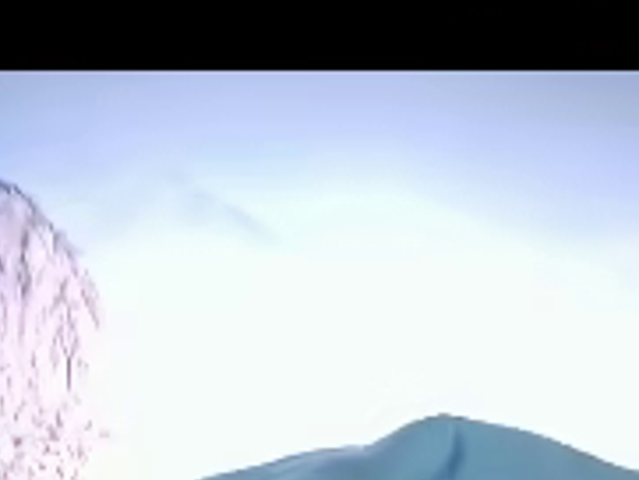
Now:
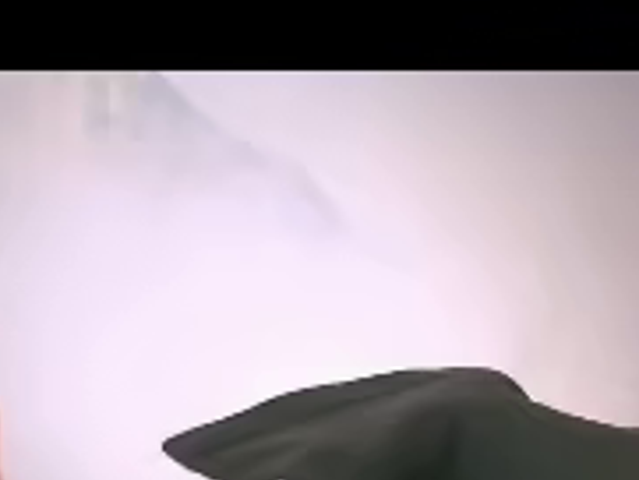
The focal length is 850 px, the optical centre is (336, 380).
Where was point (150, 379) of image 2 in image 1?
[267, 363]
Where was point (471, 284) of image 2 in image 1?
[481, 276]
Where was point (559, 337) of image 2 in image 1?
[549, 304]
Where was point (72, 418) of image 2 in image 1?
[217, 395]
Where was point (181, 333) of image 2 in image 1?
[286, 329]
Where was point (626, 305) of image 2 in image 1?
[593, 278]
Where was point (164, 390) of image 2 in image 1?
[278, 369]
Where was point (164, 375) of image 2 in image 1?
[277, 359]
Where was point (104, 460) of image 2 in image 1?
[240, 423]
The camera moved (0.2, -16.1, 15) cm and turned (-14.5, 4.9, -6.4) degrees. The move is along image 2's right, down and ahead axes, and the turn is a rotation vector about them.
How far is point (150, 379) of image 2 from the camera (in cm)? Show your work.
Match in image 1: (267, 363)
Lens distortion: small
Corrected for the turn = (267, 363) rotated by (14.5, -4.9, 6.4) degrees = (204, 128)
Disparity in y = 128 − 379 = -251 px
Pixels from centre = 128 − 380 = -252 px
Depth = (focal length × move down − pixels from centre × move ahead) / disparity = (850 × (-16.1) − (-252) × 15) / (-251) = (-13685 − (-3780)) / (-251) = -9905 / (-251) = 39.5 cm
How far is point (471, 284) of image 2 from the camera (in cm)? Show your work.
Match in image 1: (481, 276)
Lens distortion: small
Corrected for the turn = (481, 276) rotated by (14.5, -4.9, 6.4) degrees = (437, 63)
Disparity in y = 63 − 284 = -221 px
Pixels from centre = 63 − 380 = -317 px
Depth = (focal length × move down − pixels from centre × move ahead) / disparity = (850 × (-16.1) − (-317) × 15) / (-221) = (-13685 − (-4755)) / (-221) = -8930 / (-221) = 40.4 cm
